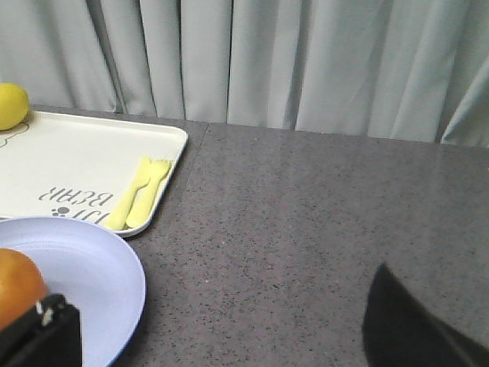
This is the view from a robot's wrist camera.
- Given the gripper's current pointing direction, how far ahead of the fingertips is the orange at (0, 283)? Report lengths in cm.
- Roughly 19.9 cm.
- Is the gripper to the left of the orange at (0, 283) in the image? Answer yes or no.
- No.
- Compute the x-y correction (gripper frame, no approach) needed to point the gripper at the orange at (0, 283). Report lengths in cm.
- Left: 16.7 cm, down: 10.9 cm.
